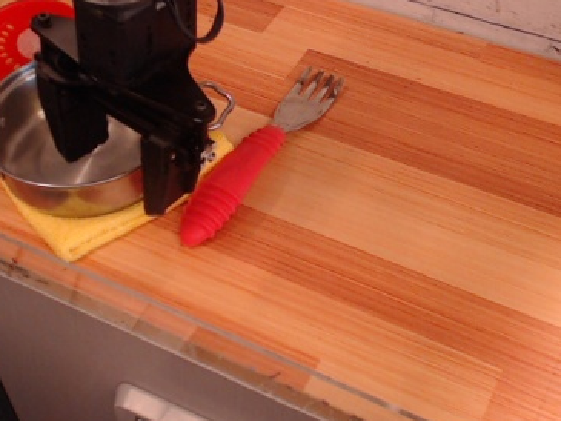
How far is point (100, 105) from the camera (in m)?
0.414
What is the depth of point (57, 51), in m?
0.417
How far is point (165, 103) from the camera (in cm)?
37.9
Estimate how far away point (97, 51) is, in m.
0.382
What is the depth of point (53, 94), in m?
0.415
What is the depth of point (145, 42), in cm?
38.1
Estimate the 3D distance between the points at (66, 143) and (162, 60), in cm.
7.2
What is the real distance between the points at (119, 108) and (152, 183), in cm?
3.6
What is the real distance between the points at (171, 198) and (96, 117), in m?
0.058
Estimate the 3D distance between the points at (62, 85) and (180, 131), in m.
0.066
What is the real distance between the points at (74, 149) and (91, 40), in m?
0.080
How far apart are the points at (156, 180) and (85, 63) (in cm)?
5.8
